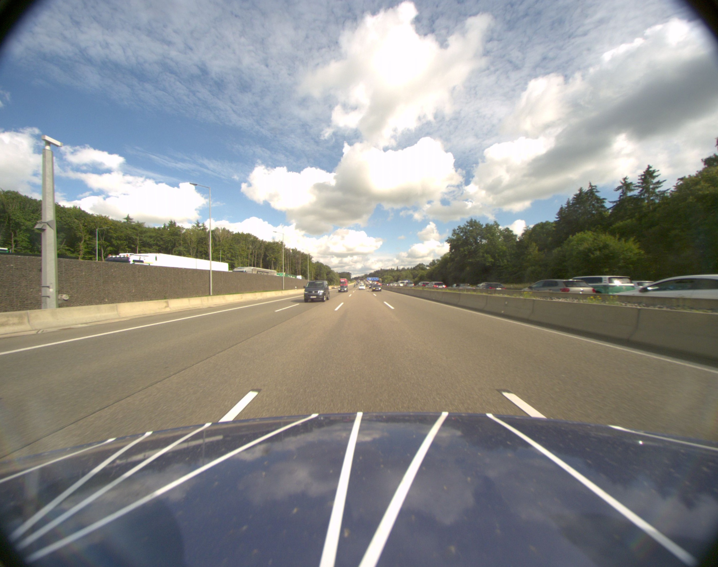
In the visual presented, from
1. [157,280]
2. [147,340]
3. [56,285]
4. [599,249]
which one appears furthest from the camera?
[599,249]

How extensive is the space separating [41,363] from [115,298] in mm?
14213

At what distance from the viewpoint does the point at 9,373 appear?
528 centimetres

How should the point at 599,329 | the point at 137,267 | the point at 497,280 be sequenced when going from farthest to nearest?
the point at 497,280, the point at 137,267, the point at 599,329

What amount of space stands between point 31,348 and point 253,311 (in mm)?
9557

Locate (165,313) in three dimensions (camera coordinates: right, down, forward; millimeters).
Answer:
(-12581, 1732, 16248)

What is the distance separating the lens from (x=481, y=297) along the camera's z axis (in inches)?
530

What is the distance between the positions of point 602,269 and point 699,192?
39.5 feet

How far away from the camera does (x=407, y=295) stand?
3122 cm

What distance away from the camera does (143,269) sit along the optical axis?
1924 centimetres

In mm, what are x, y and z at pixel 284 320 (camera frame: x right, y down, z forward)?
(-3598, 1629, 11917)

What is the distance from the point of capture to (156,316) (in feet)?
48.7

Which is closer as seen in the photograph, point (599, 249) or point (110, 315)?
point (110, 315)

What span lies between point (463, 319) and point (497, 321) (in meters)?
1.25

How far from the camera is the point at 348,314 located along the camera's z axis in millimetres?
13846

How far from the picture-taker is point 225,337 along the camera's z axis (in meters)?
8.40

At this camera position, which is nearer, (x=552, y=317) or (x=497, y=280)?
(x=552, y=317)

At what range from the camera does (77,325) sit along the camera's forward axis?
11.3m

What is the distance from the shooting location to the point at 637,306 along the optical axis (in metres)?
6.95

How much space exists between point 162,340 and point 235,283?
26.8 metres

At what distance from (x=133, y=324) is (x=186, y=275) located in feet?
42.6

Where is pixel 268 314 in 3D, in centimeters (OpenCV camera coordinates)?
(-551, 166, 1506)

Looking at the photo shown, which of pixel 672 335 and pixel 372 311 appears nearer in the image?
pixel 672 335
